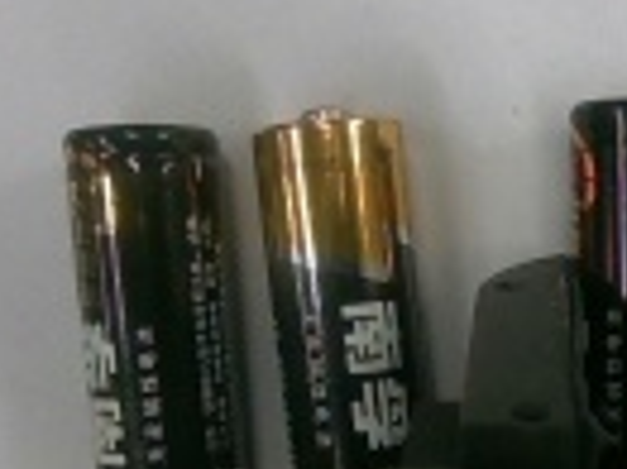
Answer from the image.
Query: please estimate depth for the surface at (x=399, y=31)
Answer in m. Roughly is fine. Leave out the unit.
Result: 0.11
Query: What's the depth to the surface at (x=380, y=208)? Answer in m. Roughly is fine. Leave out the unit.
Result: 0.10
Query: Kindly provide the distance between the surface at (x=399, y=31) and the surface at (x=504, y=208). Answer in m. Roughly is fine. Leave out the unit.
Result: 0.02
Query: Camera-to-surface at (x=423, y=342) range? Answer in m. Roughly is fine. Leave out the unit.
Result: 0.11
